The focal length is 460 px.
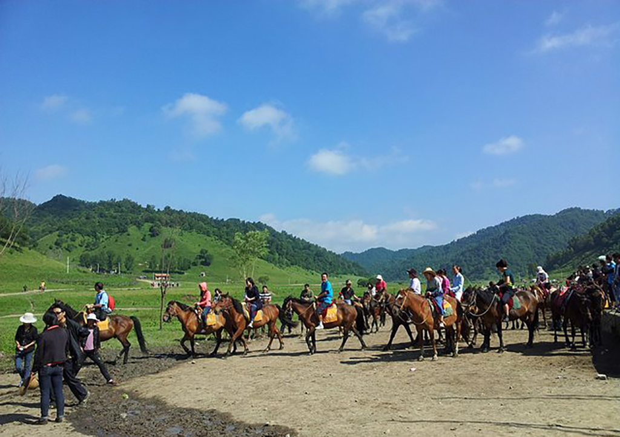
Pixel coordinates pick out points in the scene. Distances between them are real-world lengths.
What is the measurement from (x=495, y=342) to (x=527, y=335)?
92.8 inches

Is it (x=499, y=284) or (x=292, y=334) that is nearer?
(x=499, y=284)

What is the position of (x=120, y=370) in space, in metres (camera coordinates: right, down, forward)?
(-6.29, 5.03, 15.23)

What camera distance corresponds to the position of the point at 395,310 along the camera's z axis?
48.4 ft

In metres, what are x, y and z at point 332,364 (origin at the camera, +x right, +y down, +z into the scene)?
(0.71, 4.68, 14.67)

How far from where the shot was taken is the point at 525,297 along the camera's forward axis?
16.4 metres

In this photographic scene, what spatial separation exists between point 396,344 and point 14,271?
74.0m

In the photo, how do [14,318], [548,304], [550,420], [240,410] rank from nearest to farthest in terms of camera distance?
[550,420] < [240,410] < [548,304] < [14,318]

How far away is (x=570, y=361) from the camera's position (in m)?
13.1

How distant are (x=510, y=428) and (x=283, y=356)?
33.4 ft

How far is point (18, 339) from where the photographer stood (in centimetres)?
1209

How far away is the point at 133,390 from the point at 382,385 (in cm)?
671

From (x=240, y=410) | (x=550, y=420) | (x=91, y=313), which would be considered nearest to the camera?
(x=550, y=420)

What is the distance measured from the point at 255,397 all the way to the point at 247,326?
292 inches

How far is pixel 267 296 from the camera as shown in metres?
25.9

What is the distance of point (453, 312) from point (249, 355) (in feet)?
25.1

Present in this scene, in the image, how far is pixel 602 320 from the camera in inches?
664

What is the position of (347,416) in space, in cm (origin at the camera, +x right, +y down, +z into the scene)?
(74, 396, 916)

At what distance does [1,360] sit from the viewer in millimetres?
16766

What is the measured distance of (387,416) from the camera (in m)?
8.98

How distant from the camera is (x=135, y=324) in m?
16.3

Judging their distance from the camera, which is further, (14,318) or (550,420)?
(14,318)

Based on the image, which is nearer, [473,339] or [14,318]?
[473,339]
